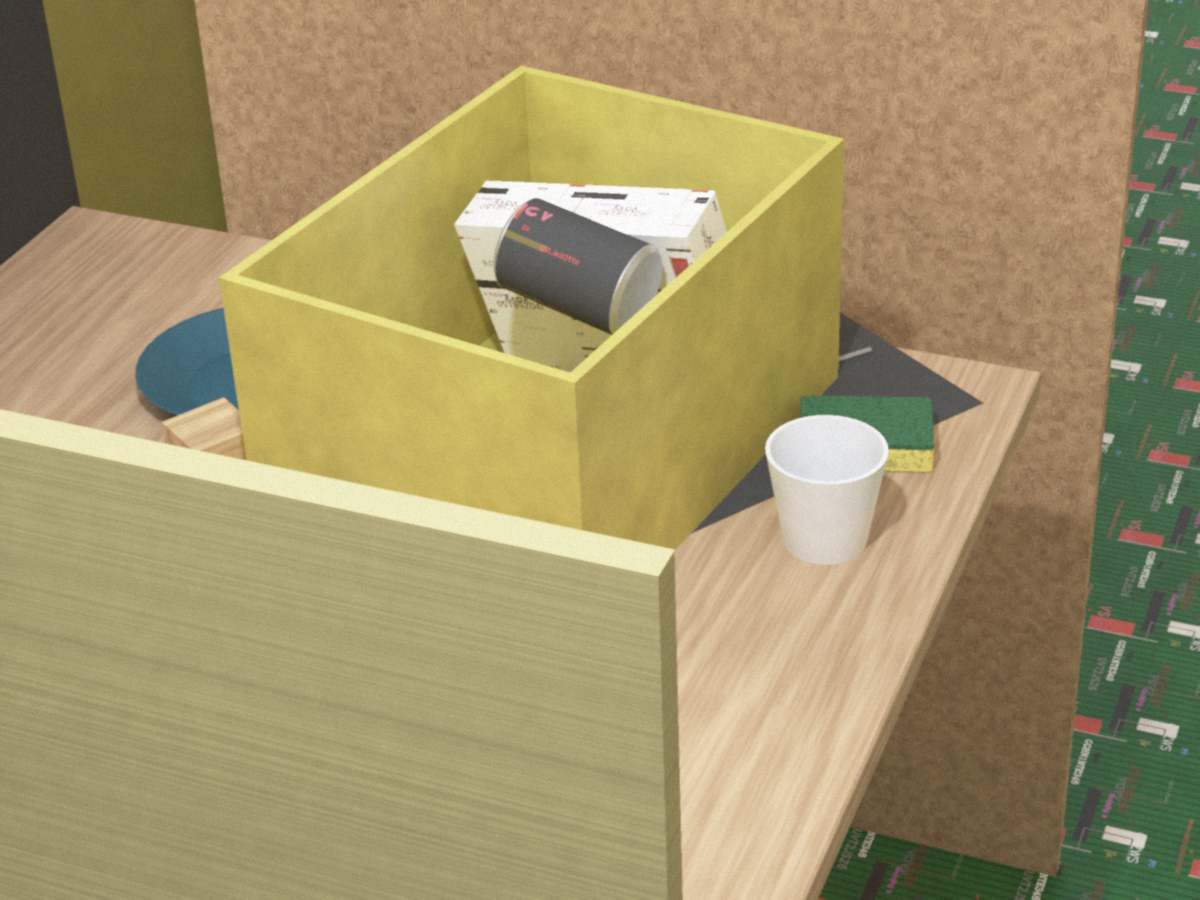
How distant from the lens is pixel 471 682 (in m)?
1.068

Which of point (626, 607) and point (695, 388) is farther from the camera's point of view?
point (695, 388)

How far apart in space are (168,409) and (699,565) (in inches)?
18.46

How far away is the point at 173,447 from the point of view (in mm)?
1085

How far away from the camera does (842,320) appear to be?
1999 mm

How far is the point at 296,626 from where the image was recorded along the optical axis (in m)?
1.092

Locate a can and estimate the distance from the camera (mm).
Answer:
(576, 265), 1708 mm

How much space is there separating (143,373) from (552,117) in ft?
1.323

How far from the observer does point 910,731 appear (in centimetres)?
257.7

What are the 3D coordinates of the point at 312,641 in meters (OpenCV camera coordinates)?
(-0.136, 0.091, 1.094)

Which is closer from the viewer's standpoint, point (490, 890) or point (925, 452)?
point (490, 890)

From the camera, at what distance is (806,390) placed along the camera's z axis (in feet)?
6.142

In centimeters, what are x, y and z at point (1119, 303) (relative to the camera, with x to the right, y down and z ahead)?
(82.1, -23.1, 364.6)

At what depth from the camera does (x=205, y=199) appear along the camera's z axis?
136.85 inches

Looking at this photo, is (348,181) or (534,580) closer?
(534,580)

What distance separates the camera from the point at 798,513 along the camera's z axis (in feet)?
5.527

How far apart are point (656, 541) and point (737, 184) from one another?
0.335m

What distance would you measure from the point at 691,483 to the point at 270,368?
32.3 centimetres
